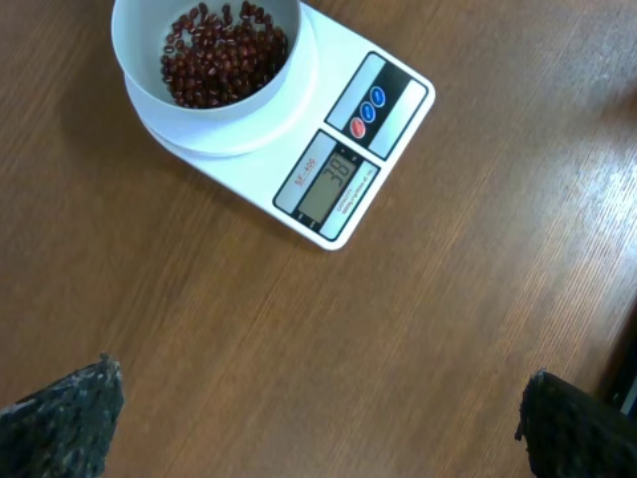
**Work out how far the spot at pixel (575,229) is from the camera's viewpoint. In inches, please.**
13in

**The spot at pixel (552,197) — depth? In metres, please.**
0.33m

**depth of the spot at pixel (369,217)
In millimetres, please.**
338mm

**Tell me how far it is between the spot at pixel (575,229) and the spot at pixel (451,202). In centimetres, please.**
10cm

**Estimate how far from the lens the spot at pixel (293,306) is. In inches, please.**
13in

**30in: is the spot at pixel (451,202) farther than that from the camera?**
no

